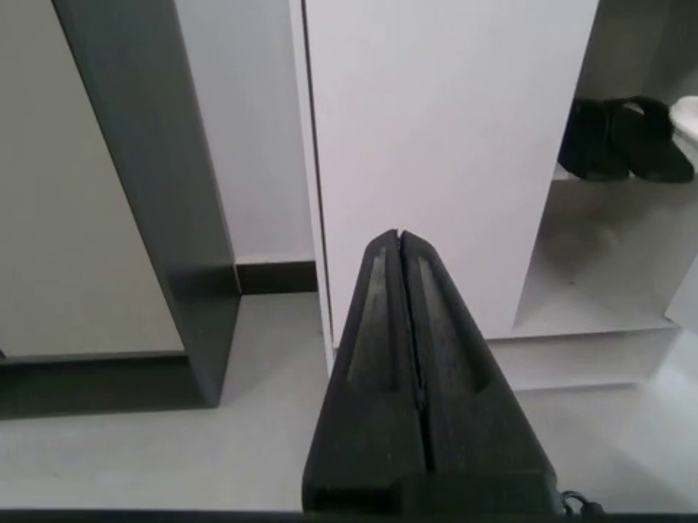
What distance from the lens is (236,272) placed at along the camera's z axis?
2.724 feet

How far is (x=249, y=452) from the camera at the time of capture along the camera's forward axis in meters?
0.642

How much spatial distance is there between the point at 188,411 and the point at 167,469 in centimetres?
8.3

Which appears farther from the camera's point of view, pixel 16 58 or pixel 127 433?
pixel 127 433

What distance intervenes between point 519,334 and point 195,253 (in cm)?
42.3

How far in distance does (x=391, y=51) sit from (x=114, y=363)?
20.73 inches

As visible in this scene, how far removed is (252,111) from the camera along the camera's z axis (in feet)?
2.183

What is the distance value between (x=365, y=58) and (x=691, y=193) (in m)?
0.430

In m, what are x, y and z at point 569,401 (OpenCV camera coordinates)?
(0.314, 0.200, 0.684)

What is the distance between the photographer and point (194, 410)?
2.263 ft

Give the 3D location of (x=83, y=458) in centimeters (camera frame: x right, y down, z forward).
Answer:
(-34.9, 25.9, 64.2)

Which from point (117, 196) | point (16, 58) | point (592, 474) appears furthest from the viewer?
point (592, 474)

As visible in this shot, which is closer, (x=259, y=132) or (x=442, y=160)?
(x=442, y=160)

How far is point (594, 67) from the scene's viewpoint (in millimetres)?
637

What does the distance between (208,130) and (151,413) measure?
40.4 cm

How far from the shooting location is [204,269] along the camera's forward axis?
654mm

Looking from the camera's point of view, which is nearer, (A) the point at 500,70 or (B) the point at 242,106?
(A) the point at 500,70

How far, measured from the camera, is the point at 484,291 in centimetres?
55.3

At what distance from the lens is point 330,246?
498 millimetres

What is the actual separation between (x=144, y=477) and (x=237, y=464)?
0.383ft

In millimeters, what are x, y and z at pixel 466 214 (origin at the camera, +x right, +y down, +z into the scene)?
(116, -47, 484)

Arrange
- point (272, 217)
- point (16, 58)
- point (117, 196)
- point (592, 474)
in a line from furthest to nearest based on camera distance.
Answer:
point (272, 217), point (592, 474), point (117, 196), point (16, 58)

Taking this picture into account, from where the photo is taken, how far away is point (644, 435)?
64.3cm
